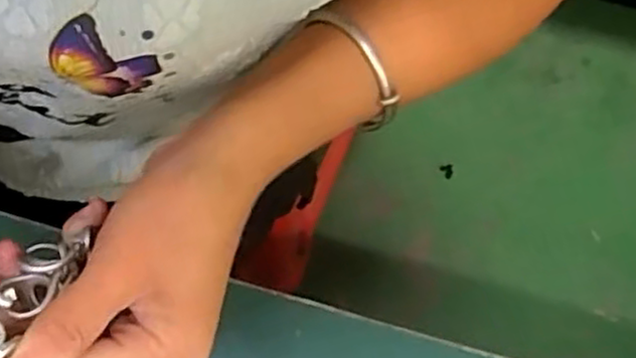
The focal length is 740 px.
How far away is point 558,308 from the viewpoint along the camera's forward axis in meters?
1.075

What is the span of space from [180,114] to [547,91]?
889mm

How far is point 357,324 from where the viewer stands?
366 millimetres

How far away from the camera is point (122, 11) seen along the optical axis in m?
0.218

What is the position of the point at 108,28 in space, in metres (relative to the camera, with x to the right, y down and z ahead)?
(-0.065, -0.047, 0.222)

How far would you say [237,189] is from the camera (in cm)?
26.5

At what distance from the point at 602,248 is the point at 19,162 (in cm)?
88.3

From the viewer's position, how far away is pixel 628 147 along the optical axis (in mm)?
1146

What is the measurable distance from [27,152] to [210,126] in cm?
23.1

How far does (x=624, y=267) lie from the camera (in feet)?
3.596

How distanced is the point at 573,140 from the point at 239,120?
3.140 ft

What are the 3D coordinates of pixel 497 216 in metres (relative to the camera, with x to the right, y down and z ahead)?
(0.256, 0.053, 1.112)

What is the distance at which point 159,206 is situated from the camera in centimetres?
25.0

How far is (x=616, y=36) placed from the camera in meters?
1.155

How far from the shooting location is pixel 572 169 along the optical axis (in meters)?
1.131

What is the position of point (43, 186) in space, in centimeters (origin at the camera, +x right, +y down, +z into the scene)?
(-17.4, 0.5, 45.0)
